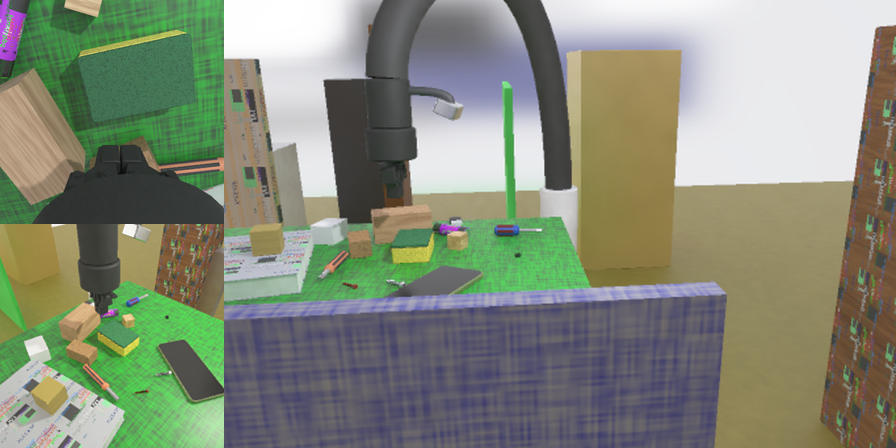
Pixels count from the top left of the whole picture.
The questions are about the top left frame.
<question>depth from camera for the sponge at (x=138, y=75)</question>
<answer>The camera is 7.8 in from the sponge at (x=138, y=75).</answer>
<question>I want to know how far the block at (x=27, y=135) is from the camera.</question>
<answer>Roughly 7.6 in from the viewpoint.</answer>
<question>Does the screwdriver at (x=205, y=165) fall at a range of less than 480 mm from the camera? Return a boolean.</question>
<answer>True</answer>
